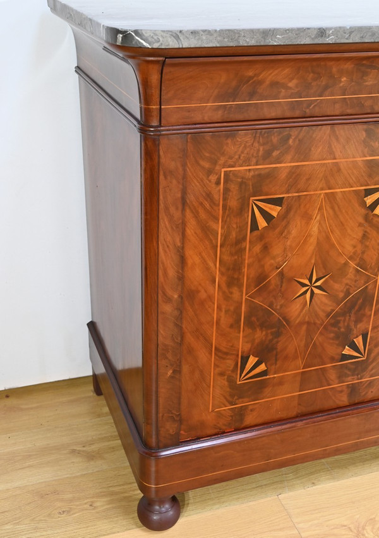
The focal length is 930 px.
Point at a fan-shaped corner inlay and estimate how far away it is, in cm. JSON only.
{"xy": [264, 212], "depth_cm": 176.8}
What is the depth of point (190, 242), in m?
1.75
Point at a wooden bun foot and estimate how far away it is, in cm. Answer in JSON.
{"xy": [158, 513], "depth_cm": 199.7}
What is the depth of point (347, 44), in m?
1.63
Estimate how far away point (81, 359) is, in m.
2.52
